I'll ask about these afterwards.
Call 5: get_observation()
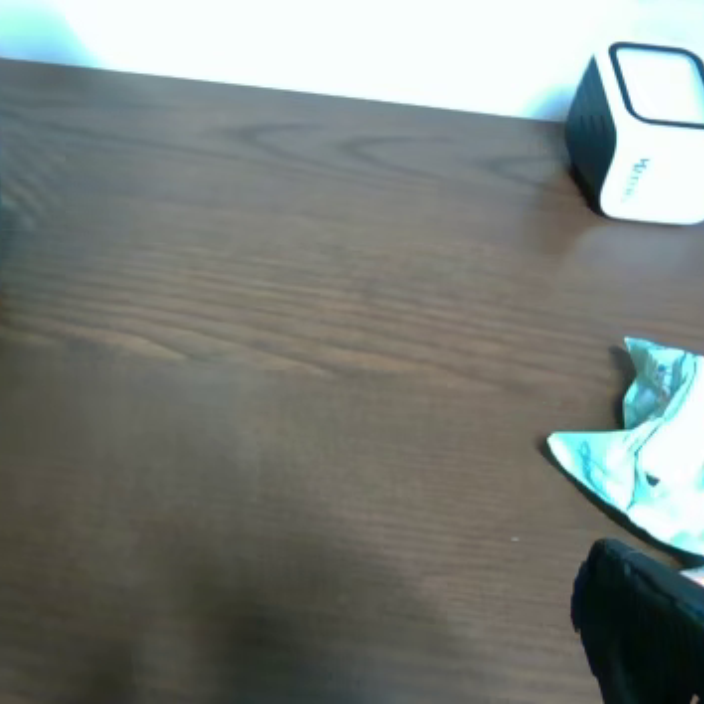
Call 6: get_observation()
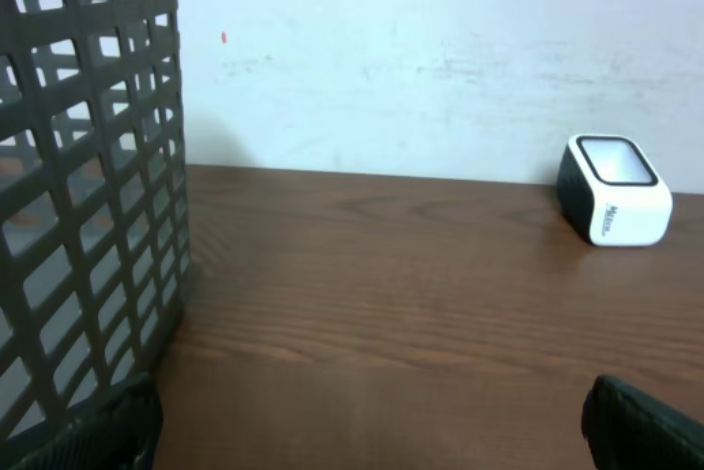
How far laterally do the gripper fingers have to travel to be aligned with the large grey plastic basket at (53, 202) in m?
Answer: Left 0.121 m
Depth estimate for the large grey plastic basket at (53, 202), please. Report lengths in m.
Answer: 0.169 m
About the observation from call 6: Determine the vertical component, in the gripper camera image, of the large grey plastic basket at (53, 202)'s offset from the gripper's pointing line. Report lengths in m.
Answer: Up 0.012 m
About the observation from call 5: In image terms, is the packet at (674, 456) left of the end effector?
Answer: No
